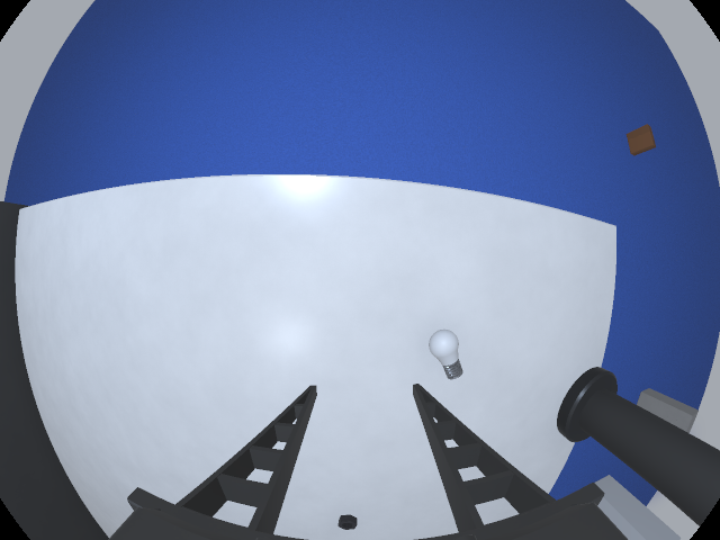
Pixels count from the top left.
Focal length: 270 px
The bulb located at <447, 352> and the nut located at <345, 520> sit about 0.227 m from each other.
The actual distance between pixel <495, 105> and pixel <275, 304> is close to 1.214 m.
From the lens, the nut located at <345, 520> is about 0.196 m away.
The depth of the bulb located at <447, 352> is 0.177 m.
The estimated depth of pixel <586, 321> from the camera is 0.199 m.
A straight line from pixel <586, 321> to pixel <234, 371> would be 0.344 m long.
